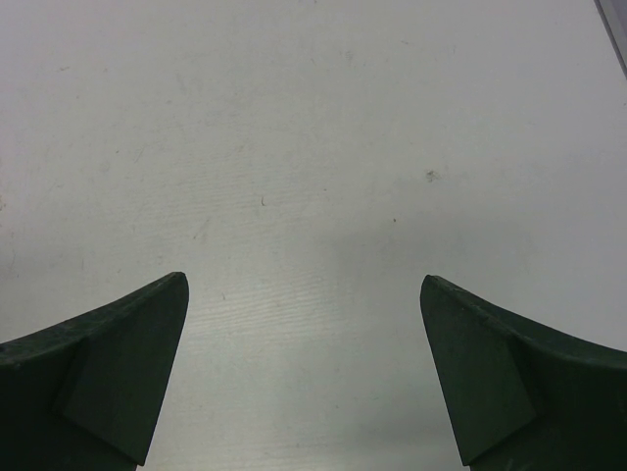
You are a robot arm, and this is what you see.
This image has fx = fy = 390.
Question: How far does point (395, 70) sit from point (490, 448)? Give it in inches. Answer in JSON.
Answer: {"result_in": 13.1}

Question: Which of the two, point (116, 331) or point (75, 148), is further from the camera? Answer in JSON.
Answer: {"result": "point (75, 148)"}

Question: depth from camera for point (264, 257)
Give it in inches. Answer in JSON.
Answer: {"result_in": 12.4}

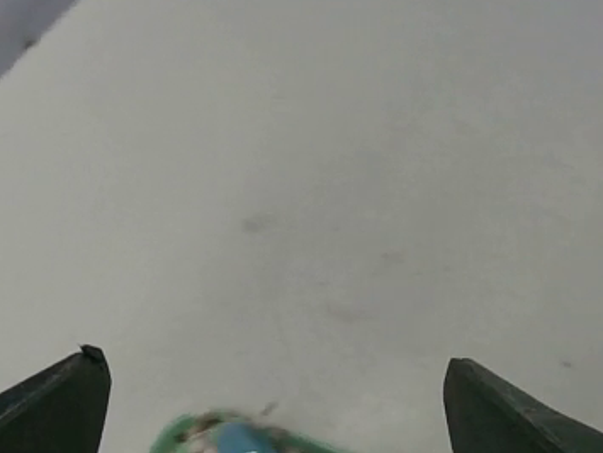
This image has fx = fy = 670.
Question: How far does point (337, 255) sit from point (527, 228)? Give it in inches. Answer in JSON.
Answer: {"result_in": 4.8}

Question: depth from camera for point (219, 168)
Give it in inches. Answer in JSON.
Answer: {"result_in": 18.9}

